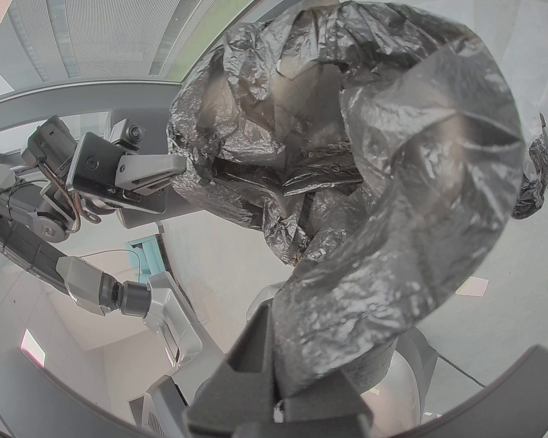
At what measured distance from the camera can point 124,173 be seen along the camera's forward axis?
128 mm

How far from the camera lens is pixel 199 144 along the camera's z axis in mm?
124

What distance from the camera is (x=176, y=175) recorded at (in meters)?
0.131

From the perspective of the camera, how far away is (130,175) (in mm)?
127

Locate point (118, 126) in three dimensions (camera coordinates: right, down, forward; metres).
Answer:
(-0.168, -0.095, 0.150)

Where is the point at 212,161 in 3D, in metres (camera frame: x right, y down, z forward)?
(-0.048, -0.044, 0.137)

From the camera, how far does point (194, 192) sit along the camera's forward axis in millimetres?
135

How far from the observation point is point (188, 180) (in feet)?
0.431

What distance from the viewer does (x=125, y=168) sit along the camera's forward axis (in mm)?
128

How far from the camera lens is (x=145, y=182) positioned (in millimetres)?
134

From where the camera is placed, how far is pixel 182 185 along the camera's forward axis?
0.132m
